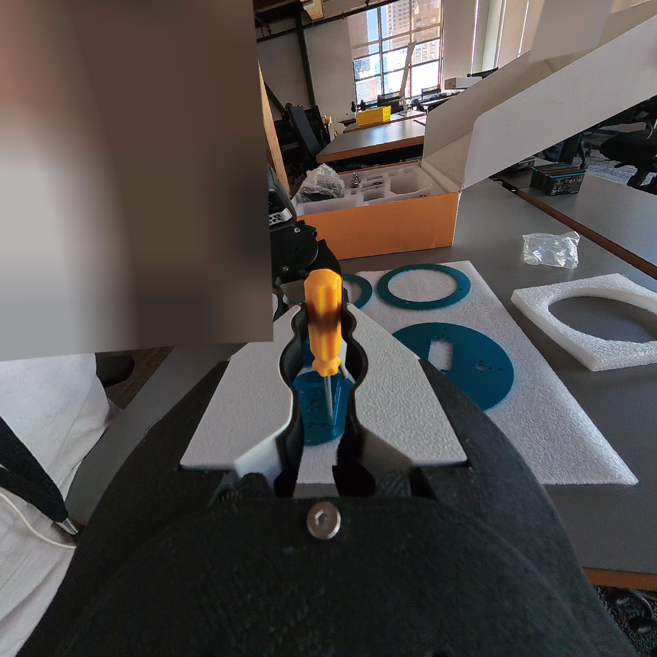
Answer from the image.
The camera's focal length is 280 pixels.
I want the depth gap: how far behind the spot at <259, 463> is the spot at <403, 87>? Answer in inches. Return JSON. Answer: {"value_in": 118.8}
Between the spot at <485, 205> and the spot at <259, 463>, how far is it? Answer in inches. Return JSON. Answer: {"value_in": 26.9}
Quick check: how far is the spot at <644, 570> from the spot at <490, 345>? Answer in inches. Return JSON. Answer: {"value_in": 6.6}
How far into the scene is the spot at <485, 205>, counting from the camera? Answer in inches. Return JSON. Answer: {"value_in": 22.8}
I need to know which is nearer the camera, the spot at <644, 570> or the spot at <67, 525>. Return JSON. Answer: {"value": "spot at <644, 570>"}
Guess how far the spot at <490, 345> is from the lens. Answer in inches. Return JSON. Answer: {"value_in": 10.6}
